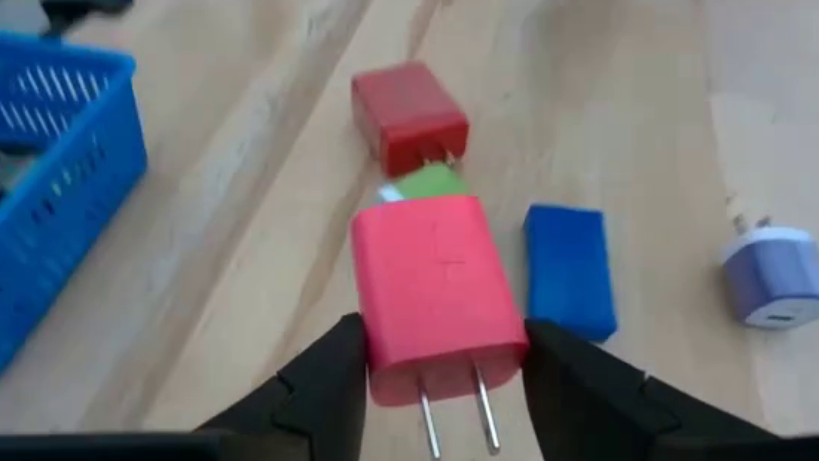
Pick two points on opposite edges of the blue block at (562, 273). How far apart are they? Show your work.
Physical size ~ 3.6 cm
Edge pixels: (528, 274), (610, 272)
Size in the image = sqrt((610 - 528)**2 + (274 - 272)**2) = 82 px
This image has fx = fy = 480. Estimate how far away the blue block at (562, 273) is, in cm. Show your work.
Depth = focal length * physical size / size in the image = 480 * 3.6 / 82 = 21.1 cm
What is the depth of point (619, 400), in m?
0.066
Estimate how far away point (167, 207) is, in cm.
24.3
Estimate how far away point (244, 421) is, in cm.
6.0
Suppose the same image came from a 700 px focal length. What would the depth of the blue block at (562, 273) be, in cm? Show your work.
Depth = focal length * physical size / size in the image = 700 * 3.6 / 82 = 30.7 cm
